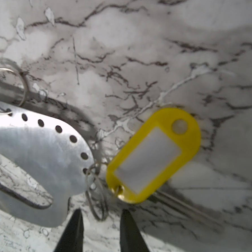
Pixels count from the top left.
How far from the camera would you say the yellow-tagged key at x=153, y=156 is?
Maybe 7.9 centimeters.
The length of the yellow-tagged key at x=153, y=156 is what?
It's about 4.9 centimeters long.
